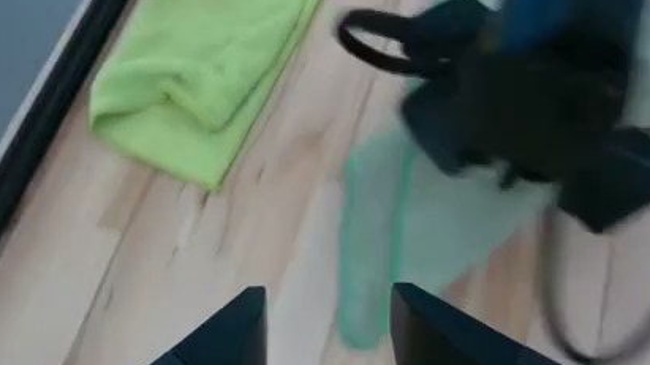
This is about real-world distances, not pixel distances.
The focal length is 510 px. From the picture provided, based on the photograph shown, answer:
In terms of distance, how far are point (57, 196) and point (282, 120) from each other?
0.194 meters

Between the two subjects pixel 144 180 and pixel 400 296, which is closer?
pixel 400 296

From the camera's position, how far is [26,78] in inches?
57.78

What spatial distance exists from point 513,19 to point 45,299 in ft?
1.171

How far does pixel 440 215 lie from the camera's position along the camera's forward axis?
395 mm

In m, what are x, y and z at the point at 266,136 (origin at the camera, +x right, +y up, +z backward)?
(-0.049, 0.037, -0.423)

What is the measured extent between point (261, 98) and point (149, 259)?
163mm

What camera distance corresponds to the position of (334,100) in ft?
1.435

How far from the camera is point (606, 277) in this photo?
377mm

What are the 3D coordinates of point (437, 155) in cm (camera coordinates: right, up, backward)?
(6.0, 1.4, -28.9)

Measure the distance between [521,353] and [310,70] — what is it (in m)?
0.397

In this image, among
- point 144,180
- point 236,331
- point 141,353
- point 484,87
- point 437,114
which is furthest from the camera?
point 144,180

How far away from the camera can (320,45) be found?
0.461 m

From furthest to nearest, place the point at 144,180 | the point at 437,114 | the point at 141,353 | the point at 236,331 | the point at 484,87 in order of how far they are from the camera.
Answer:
1. the point at 144,180
2. the point at 141,353
3. the point at 437,114
4. the point at 484,87
5. the point at 236,331

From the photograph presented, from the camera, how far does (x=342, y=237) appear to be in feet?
1.271

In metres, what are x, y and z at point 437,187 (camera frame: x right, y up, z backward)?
(0.085, -0.004, -0.403)

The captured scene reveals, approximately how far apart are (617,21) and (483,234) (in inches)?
9.16

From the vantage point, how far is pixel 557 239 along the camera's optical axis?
388 millimetres

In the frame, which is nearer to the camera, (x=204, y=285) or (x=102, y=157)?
(x=204, y=285)

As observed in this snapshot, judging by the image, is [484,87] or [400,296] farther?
[484,87]

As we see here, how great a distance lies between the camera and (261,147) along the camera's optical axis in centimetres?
41.8

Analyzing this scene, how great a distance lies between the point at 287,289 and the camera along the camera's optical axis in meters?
0.370
